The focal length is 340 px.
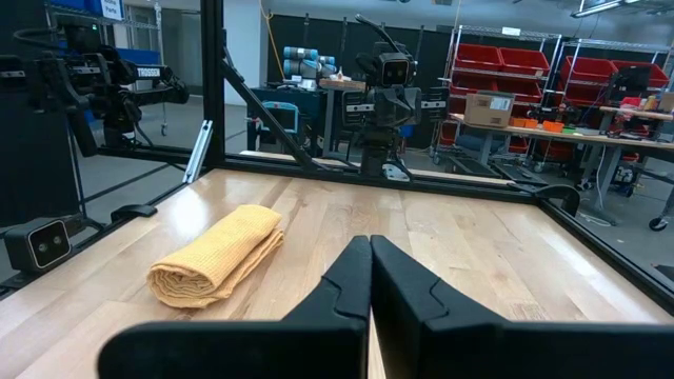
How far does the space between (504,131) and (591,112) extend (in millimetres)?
1445

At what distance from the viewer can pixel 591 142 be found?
8.704 ft

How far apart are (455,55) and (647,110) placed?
5.663ft

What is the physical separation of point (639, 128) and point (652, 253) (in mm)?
1268

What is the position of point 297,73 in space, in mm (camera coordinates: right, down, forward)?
(-274, -808, 2344)

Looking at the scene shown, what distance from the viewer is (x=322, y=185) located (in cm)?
72.1

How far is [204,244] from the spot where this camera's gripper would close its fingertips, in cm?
30.5

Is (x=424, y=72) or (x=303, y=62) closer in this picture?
(x=303, y=62)

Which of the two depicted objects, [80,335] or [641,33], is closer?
[80,335]

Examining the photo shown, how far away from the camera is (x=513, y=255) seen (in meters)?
0.507

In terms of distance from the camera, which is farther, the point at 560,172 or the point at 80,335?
the point at 560,172

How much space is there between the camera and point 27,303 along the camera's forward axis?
0.328 meters

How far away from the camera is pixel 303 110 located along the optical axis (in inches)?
87.89

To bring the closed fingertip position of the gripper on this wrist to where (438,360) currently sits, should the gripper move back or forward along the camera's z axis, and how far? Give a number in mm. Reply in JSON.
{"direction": "back", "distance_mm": 55}

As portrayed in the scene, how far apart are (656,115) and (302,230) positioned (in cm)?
362.8

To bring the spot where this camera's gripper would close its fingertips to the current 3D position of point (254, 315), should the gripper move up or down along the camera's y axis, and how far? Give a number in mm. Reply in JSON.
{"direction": "down", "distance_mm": 106}

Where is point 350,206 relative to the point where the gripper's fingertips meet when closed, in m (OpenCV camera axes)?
(0.013, 0.011, 0.521)

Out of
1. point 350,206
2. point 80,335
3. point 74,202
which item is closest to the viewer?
point 80,335

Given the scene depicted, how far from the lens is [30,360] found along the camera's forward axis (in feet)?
0.886

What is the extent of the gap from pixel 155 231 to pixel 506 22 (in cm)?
412.4

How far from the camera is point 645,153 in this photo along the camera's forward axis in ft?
9.022

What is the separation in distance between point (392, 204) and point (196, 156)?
401mm

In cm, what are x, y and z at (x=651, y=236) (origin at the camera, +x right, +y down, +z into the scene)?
(239.5, 34.6, 258.4)

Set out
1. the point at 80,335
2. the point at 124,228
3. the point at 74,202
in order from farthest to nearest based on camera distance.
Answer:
the point at 74,202 > the point at 124,228 > the point at 80,335

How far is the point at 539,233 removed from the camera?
1.945 feet

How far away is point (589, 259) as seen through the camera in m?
0.517

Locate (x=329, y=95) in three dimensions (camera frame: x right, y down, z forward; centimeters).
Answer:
(-5.4, -61.6, 220.4)
